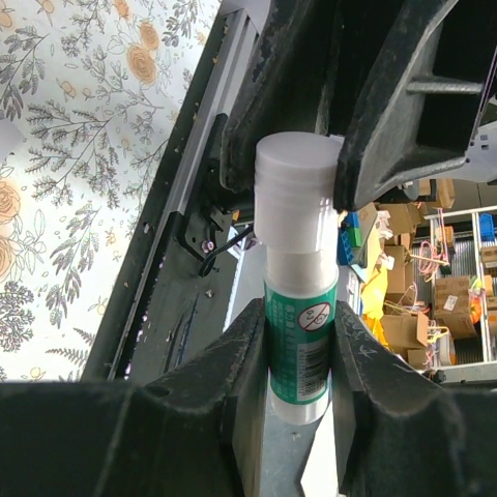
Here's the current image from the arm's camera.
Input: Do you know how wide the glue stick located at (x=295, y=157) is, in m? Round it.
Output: About 0.02 m.
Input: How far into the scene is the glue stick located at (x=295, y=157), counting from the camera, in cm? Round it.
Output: Close to 9 cm.
